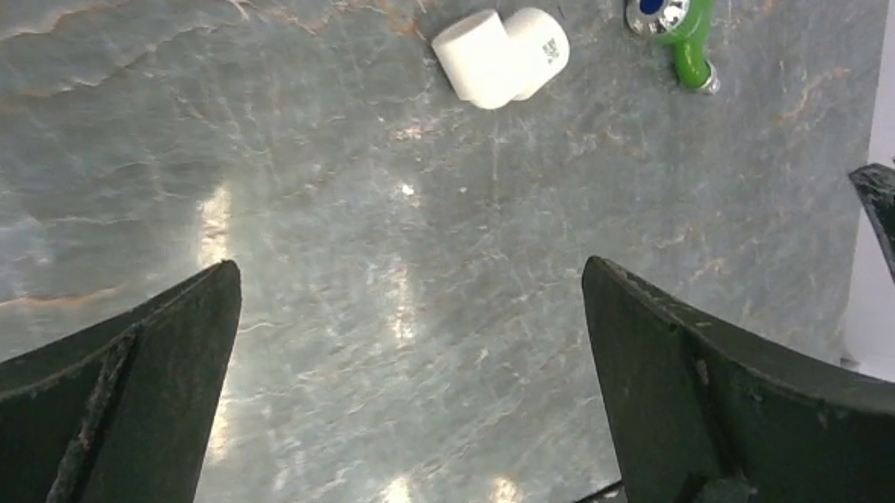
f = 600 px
Shifting the white plastic elbow fitting which way, left or right in the camera view, would widen the horizontal gap between it and the green faucet?
left
Is this statement false or true: the white plastic elbow fitting is not to the left of the green faucet?
false
